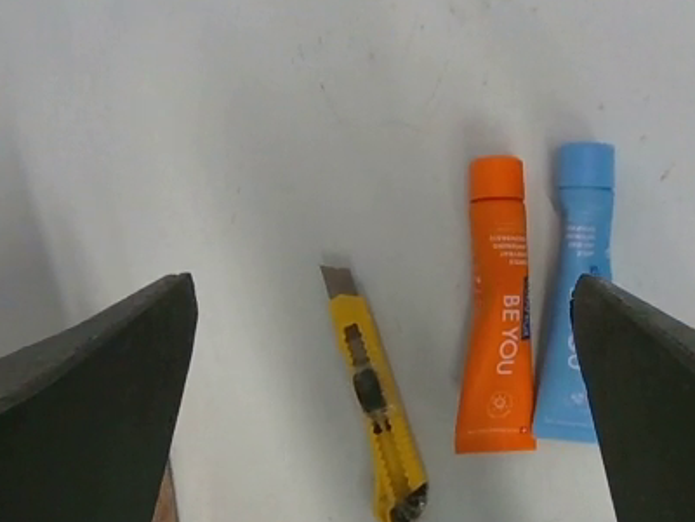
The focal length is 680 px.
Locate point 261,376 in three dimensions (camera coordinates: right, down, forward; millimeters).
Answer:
(-51, 68, 426)

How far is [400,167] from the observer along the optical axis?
15.93 inches

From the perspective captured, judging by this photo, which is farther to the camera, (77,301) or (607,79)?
(77,301)

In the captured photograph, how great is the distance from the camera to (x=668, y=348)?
10.1 centimetres

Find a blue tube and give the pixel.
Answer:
[572,376]

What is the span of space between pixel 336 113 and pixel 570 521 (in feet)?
0.868

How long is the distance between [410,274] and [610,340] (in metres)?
0.271

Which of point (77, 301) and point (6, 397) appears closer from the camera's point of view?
point (6, 397)

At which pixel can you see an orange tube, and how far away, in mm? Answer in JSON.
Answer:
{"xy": [497, 307], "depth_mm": 343}

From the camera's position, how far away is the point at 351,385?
0.404 metres

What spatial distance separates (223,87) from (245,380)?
191 mm

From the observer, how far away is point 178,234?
45.8 centimetres

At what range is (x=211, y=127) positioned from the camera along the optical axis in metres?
0.457

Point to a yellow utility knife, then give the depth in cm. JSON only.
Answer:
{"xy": [381, 394], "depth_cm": 37.6}

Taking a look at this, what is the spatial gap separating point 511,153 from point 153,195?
0.786 feet

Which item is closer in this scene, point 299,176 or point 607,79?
point 607,79

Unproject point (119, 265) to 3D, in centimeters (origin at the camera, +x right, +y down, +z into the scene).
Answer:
(-15.3, 0.1, 47.3)

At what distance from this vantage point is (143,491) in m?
0.127

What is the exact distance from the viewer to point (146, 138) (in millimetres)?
474

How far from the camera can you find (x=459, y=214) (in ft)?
1.272
